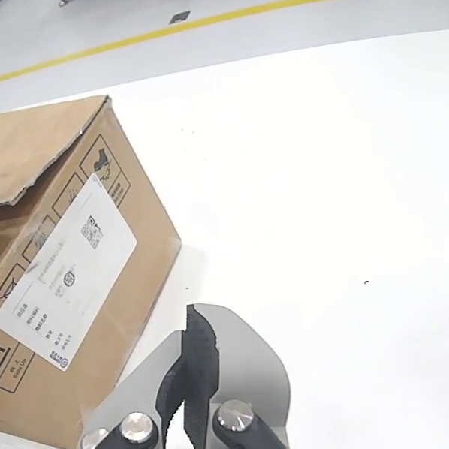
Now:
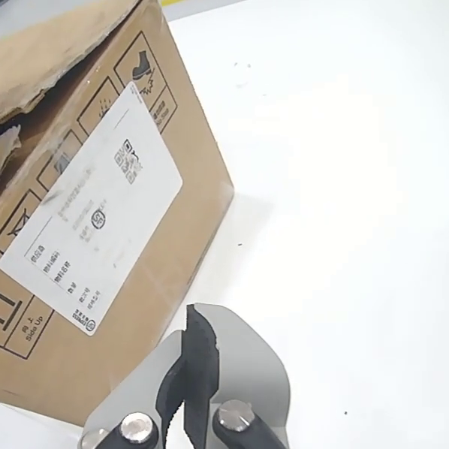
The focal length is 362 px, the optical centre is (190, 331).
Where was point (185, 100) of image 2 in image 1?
[136, 180]
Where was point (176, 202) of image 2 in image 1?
[132, 258]
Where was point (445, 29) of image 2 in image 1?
[351, 107]
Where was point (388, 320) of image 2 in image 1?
[301, 349]
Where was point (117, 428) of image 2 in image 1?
on the gripper
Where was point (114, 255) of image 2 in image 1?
[82, 305]
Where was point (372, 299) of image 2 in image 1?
[290, 333]
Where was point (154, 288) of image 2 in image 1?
[115, 329]
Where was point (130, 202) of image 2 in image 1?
[94, 263]
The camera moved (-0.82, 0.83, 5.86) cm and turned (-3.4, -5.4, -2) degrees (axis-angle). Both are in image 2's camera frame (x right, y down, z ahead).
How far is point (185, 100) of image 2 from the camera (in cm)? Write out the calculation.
In image 1: (136, 180)
Lens distortion: too large to triangulate
Depth ~ 23.4 cm
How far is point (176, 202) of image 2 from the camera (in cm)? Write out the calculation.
In image 1: (132, 258)
Lens distortion: small
Without the rotation = (132, 258) rotated by (3.4, 5.4, 2) degrees = (169, 235)
Parallax in y = 235 - 202 = 33 px
Pixels from centre = 235 - 331 = -96 px
Depth = (focal length * move down - pixels from centre * move ahead) / parallax = (362 * 0.83 - (-96) * 5.86) / 33 = (300.46 - (-562.56)) / 33 = 863.02 / 33 = 26.2 cm
